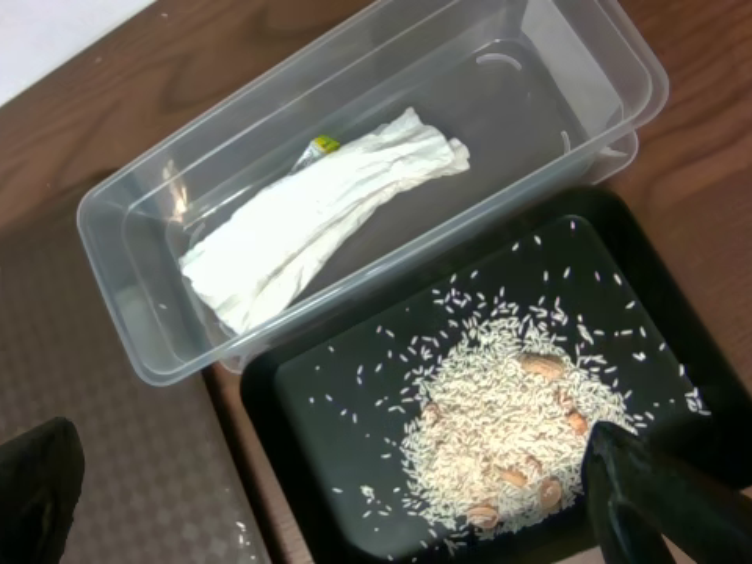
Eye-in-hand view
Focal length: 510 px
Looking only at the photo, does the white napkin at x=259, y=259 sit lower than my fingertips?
no
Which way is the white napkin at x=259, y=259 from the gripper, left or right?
left
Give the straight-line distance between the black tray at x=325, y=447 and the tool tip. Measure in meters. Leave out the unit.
0.283
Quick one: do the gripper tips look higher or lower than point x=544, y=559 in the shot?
higher
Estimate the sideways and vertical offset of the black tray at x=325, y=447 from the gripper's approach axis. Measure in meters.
left: 0.002, down: 0.189
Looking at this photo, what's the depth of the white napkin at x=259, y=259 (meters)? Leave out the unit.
0.349
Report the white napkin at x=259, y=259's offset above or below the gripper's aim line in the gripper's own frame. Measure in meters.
down: 0.061
